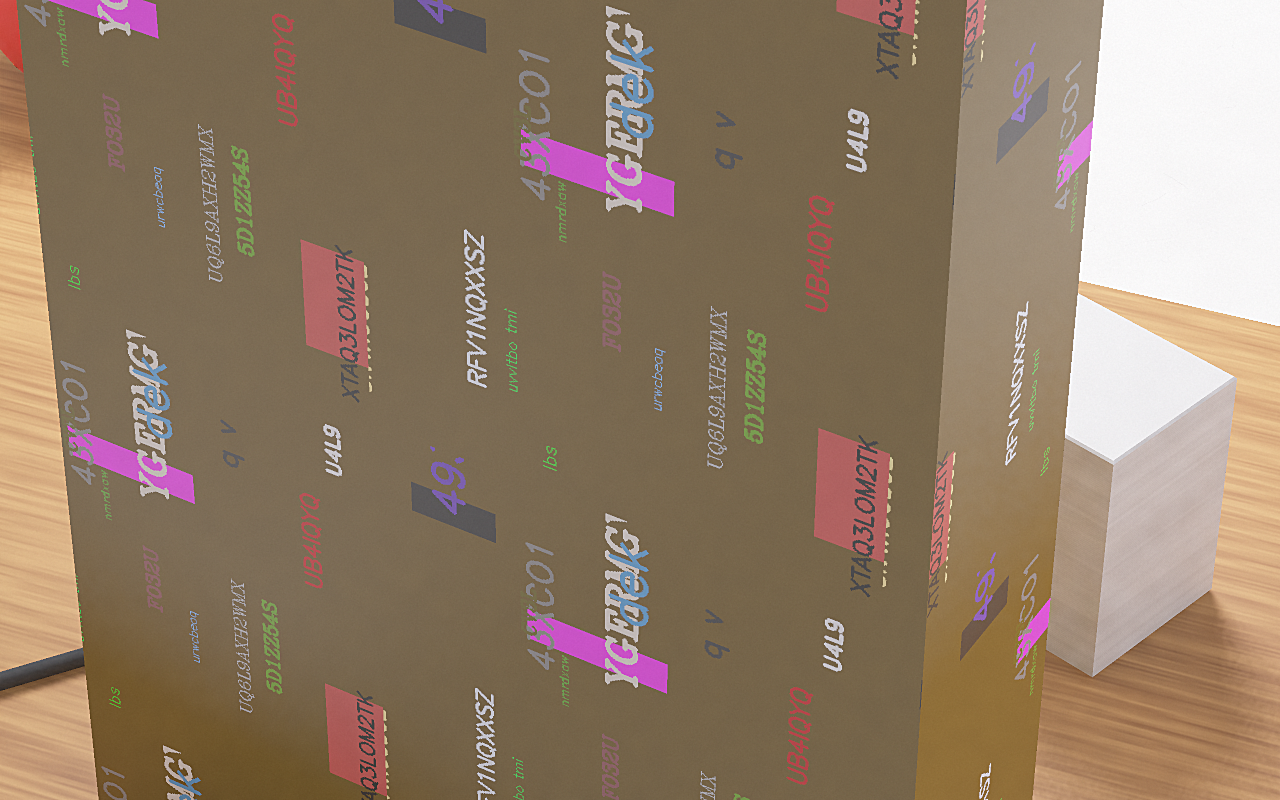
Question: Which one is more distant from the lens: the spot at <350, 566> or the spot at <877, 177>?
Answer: the spot at <350, 566>

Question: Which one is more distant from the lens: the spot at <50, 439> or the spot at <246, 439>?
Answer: the spot at <50, 439>

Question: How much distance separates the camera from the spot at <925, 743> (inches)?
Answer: around 31.1 inches

